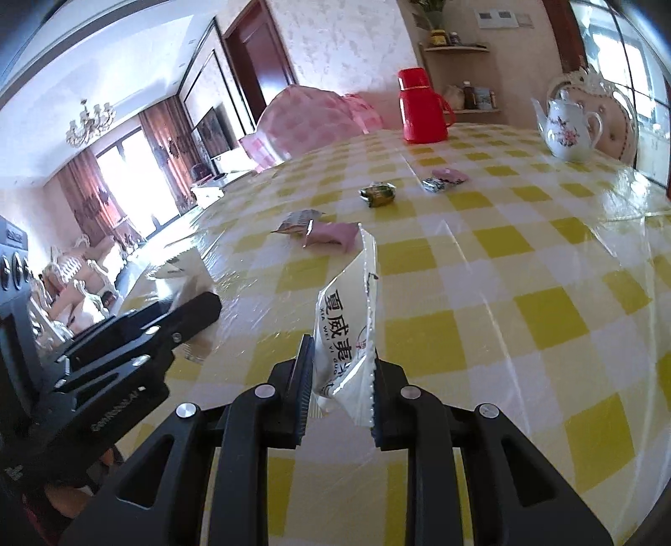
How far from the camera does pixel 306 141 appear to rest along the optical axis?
1199 mm

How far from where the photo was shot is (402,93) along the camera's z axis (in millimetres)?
583

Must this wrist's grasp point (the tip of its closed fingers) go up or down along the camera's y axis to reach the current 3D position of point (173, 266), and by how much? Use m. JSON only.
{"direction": "up", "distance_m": 0.044}

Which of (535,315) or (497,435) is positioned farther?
(535,315)

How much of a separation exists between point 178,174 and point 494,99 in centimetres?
519.3

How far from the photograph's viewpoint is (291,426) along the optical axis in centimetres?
6.6

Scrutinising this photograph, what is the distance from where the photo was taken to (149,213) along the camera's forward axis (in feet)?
12.923

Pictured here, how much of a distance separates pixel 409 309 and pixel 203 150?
16.246 ft

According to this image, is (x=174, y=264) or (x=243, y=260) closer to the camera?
(x=174, y=264)

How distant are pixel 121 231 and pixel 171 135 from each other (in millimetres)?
2076

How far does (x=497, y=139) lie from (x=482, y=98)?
0.727 m

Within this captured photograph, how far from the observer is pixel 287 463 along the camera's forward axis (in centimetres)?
13.1

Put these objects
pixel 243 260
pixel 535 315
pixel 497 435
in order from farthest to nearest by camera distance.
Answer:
1. pixel 243 260
2. pixel 535 315
3. pixel 497 435

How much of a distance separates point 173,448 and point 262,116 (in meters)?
1.482

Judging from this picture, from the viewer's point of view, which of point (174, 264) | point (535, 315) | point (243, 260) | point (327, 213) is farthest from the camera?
point (327, 213)

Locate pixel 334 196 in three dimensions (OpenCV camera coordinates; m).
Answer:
(-0.004, -0.150, 0.453)

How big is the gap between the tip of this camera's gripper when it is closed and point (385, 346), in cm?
6.8

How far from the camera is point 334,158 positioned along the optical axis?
723mm

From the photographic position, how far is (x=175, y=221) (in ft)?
13.807

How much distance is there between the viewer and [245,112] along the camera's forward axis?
223.6cm

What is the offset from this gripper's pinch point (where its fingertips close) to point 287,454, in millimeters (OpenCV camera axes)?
(-33, 76, 8)

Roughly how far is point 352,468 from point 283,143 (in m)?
1.369

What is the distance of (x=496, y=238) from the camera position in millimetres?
243

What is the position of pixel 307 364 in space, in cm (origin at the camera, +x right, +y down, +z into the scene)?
(-1.1, 3.2, 9.3)

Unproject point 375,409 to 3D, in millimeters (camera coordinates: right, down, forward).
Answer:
(12, 40, 72)

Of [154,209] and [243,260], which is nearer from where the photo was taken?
[243,260]

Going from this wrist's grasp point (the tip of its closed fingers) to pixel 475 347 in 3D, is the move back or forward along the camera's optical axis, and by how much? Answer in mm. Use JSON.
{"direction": "forward", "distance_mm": 31}
